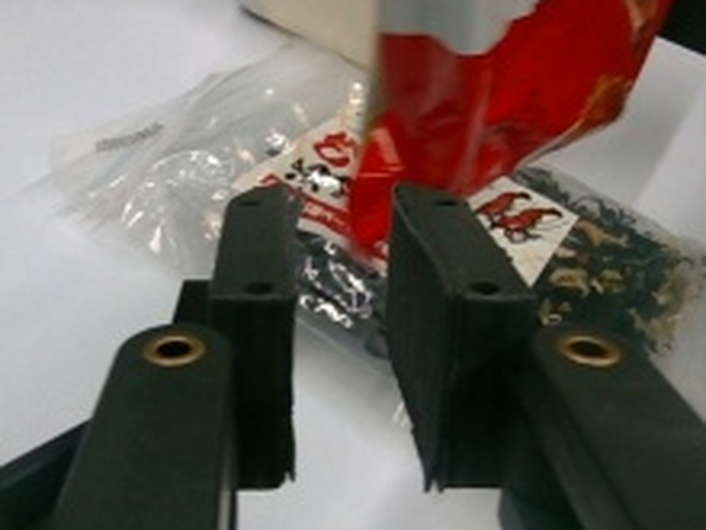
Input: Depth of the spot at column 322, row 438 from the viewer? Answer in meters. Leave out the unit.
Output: 0.239
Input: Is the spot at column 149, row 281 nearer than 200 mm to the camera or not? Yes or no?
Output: no
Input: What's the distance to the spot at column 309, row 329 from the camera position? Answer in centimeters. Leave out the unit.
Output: 27.0
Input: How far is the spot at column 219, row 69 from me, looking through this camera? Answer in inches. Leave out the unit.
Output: 15.2
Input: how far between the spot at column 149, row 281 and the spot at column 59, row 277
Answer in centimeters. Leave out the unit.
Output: 3.4
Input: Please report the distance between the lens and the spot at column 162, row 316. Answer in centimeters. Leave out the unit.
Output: 26.0
